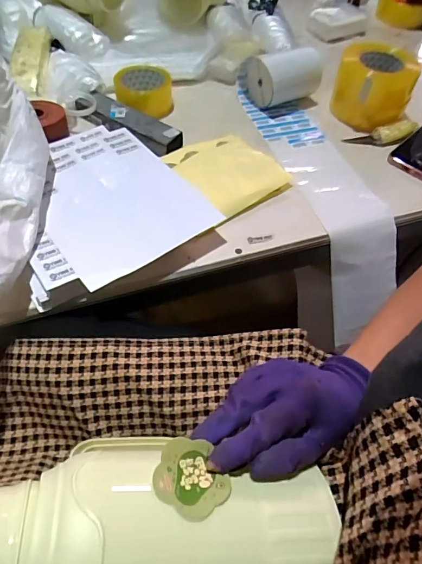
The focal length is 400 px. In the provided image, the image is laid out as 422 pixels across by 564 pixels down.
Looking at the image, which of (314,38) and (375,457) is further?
(314,38)

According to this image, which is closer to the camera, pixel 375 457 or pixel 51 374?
pixel 375 457

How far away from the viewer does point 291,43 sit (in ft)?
2.69

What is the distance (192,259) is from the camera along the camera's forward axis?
20.91 inches

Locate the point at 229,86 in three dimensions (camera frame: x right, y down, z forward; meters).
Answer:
(0.036, -0.381, 0.777)

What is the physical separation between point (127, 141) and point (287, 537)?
1.818 ft

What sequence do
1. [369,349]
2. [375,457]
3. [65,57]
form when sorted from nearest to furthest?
[375,457] < [369,349] < [65,57]

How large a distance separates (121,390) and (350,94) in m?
0.65

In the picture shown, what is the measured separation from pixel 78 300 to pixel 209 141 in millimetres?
352

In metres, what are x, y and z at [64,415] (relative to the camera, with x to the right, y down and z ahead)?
(-0.159, 0.145, 0.431)

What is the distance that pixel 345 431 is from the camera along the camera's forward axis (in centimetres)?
31.6

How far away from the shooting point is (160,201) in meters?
0.59

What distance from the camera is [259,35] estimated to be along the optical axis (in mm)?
832

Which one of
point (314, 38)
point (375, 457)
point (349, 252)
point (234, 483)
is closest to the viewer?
point (375, 457)

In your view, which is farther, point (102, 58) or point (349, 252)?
point (102, 58)

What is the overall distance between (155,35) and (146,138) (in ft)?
1.25

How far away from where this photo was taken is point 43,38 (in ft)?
2.43

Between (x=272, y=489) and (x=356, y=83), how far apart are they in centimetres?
71.2

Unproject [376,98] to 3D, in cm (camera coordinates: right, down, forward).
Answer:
(29.3, -32.5, 70.5)

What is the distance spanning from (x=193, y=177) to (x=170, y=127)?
0.11 meters

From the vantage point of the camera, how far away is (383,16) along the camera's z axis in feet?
3.13

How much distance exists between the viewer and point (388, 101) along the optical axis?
704mm

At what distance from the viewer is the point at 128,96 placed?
2.245 ft
